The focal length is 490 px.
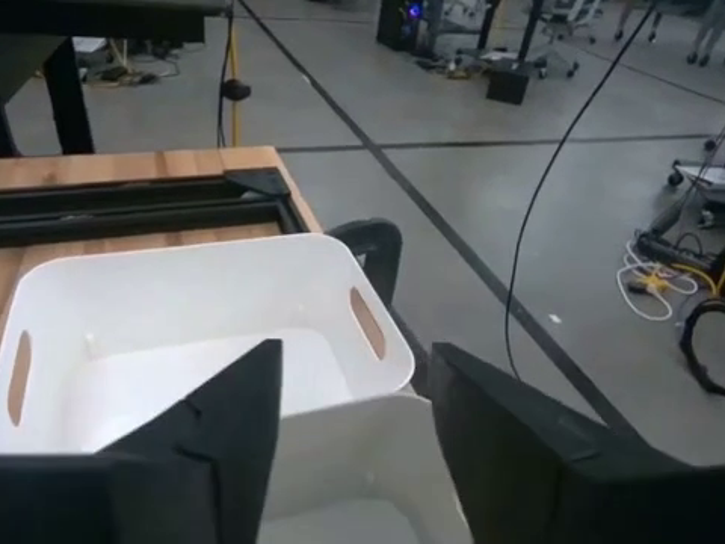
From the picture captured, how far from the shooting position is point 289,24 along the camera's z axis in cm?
439.8

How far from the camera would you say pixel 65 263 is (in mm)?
260

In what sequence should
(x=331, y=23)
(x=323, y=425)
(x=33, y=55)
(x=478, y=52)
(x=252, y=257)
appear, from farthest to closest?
(x=331, y=23) → (x=478, y=52) → (x=33, y=55) → (x=252, y=257) → (x=323, y=425)

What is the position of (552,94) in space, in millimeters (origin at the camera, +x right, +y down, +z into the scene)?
(1389, -1313, 3711)

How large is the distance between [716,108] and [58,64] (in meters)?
4.549

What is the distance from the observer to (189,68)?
10.641 feet

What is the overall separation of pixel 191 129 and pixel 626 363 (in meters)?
2.205

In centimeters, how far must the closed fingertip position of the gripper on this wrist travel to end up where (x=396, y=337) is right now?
15.3

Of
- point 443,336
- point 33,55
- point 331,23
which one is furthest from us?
point 331,23

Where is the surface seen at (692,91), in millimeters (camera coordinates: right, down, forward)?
(2710, -1492, 4237)

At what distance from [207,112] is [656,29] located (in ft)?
16.697

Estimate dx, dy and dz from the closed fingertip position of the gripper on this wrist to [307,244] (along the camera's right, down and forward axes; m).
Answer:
(-0.038, -0.036, 0.210)

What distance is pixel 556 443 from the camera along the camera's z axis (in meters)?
0.065

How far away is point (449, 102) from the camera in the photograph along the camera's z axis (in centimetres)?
333.9

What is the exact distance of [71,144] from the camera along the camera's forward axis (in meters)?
1.108

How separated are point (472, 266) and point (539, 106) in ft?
6.811

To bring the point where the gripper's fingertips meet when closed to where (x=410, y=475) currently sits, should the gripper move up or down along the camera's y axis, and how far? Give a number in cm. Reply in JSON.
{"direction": "down", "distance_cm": 8.2}

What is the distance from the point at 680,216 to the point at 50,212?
266.2 cm

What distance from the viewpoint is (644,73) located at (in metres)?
4.508

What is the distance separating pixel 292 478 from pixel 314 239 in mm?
149

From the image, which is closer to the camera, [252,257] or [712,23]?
[252,257]

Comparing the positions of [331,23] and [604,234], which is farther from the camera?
[331,23]

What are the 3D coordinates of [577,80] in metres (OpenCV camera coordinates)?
(1.716, -1.536, 4.048)

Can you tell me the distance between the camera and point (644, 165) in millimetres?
2922

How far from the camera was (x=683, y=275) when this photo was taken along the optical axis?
2090mm

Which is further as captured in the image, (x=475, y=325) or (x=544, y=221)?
(x=544, y=221)

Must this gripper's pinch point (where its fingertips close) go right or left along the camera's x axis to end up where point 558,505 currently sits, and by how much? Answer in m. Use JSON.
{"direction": "right", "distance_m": 0.023}
